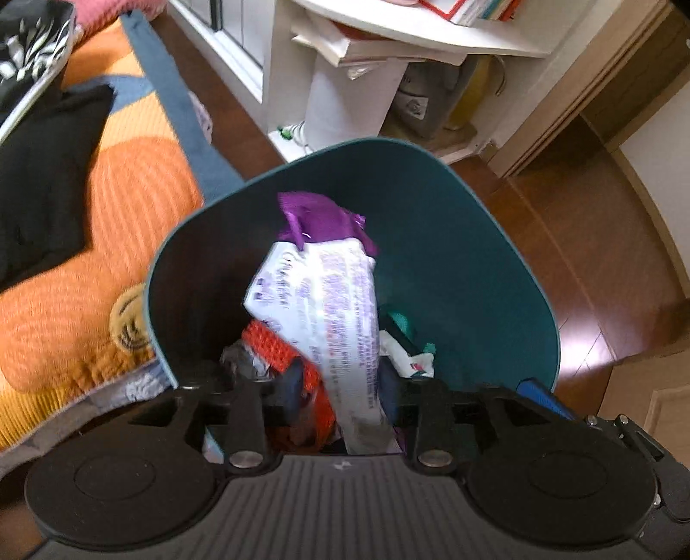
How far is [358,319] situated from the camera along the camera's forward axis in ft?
0.369

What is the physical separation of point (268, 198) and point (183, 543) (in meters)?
0.197

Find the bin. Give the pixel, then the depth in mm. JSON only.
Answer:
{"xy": [474, 241], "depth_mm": 234}

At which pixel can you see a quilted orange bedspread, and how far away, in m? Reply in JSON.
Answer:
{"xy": [140, 197], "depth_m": 0.223}

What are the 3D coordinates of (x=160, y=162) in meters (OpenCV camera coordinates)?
(-0.159, -0.110, 0.235)

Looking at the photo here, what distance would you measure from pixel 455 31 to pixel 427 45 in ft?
0.303

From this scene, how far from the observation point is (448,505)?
0.046 m

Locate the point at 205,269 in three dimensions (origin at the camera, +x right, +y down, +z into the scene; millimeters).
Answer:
(-91, -12, 202)

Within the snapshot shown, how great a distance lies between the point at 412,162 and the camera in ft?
0.752

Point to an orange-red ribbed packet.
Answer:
[276, 349]

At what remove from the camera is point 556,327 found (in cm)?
19.0

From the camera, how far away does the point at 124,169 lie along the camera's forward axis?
0.224 metres

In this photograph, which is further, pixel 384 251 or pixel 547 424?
pixel 384 251

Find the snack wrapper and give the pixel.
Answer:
(328, 301)

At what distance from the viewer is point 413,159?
22.6 centimetres

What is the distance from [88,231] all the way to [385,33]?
433 millimetres

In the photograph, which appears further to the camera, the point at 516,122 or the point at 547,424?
the point at 516,122

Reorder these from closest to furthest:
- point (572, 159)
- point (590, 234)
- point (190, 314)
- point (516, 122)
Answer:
point (190, 314)
point (516, 122)
point (590, 234)
point (572, 159)

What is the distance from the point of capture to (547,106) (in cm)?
59.0

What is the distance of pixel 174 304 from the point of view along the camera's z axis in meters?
0.173

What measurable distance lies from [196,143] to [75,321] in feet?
0.636
